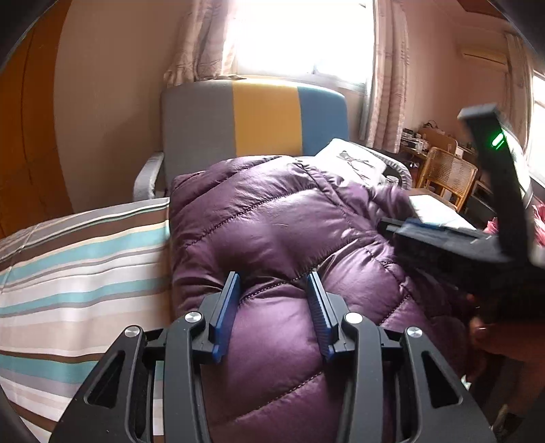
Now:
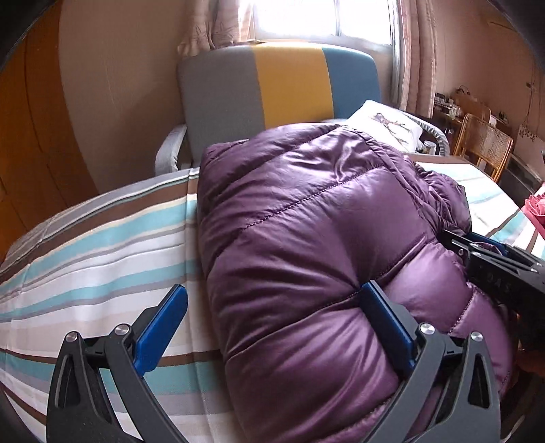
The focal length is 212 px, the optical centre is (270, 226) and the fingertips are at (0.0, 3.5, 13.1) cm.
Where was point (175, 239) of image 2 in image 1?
[154, 257]
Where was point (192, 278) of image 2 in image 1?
[164, 288]
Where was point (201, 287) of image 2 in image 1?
[169, 295]
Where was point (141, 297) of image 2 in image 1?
[125, 302]
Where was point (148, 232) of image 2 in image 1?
[131, 250]
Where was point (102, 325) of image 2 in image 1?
[90, 326]
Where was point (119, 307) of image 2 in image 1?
[105, 310]
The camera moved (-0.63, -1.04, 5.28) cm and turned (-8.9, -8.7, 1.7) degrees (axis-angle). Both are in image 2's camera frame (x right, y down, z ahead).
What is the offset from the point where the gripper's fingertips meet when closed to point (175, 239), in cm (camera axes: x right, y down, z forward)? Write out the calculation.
Match in image 1: (154, 257)
Lens distortion: too large to triangulate
Depth by eye ≈ 23.0 cm
Right of the camera ≈ -11.1 cm
Down from the camera ≈ 1.6 cm
From the fingertips = (right, down, depth) - fingertips = (-11.1, 1.6, 23.0) - (0.0, 3.5, 13.1) = (-11.1, -1.9, 9.9) cm
Between the fingers? no
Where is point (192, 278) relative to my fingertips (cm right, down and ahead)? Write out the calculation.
Match in image 1: (164, 288)
Lens distortion: too large to triangulate
Depth by eye ≈ 19.1 cm
Right of the camera ≈ -7.6 cm
Down from the camera ≈ 5.1 cm
From the fingertips = (right, down, depth) - fingertips = (-7.6, 5.1, 19.1) - (0.0, 3.5, 13.1) = (-7.6, 1.6, 6.0) cm
Between the fingers? no
